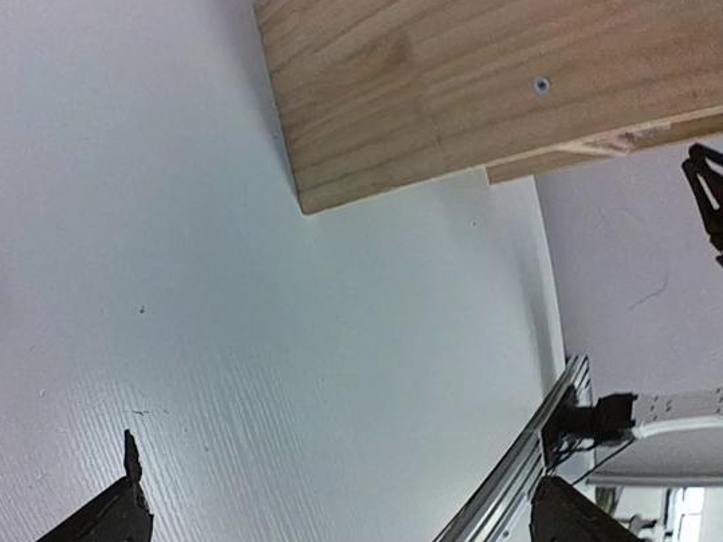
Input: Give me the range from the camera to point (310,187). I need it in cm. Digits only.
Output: 35.5
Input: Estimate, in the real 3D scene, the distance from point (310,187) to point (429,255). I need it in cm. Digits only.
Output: 19.2
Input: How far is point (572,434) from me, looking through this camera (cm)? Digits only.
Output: 71.9
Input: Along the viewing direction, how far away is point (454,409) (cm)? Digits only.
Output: 50.4
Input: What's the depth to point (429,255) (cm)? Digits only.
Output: 50.0
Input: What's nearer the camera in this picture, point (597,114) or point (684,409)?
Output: point (597,114)
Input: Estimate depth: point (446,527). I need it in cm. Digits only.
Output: 47.0
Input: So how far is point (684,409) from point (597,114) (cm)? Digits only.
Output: 60.2
